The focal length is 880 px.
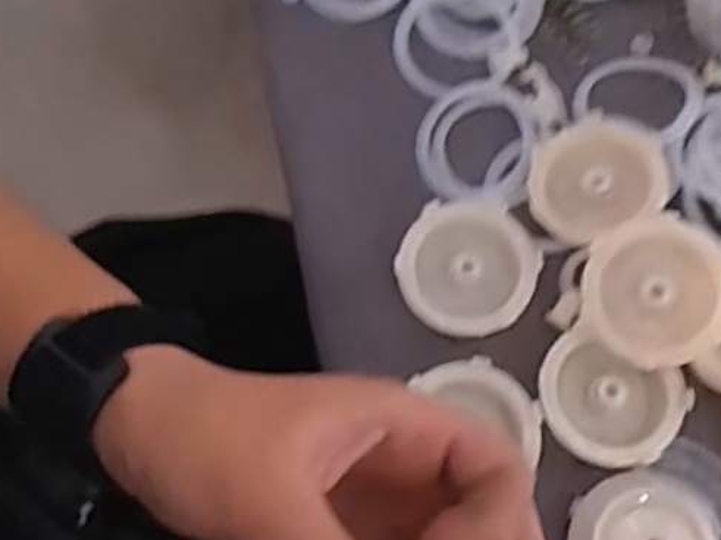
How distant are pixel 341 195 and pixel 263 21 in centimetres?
9.2

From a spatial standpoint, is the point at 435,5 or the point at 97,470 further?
the point at 435,5

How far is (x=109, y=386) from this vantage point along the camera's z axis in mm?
257

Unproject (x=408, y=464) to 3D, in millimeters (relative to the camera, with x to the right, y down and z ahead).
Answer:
(13, 53, 241)

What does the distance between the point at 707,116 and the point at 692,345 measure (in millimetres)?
109

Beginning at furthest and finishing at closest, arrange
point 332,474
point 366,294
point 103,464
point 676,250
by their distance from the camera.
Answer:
point 366,294
point 676,250
point 103,464
point 332,474

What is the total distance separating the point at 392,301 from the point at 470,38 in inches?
4.89

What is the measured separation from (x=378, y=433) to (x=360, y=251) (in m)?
0.166

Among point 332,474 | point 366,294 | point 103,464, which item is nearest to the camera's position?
point 332,474

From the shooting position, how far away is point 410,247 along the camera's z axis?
35.8cm

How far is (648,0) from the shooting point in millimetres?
397

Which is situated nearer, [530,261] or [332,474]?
[332,474]

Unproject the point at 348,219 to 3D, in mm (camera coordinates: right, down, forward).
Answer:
(-5, -23, 398)

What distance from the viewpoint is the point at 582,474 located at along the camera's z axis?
13.31 inches

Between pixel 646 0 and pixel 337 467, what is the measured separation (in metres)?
0.278

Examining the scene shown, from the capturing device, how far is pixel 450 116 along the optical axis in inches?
15.15

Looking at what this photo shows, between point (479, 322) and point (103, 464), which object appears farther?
point (479, 322)

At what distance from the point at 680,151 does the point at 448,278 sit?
0.370 feet

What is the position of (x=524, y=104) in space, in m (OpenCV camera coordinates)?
(0.071, -0.072, 0.377)

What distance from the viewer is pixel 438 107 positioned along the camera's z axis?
38.6cm

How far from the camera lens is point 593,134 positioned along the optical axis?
359 mm

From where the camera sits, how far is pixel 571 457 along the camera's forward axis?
0.338 meters

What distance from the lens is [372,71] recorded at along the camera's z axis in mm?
397
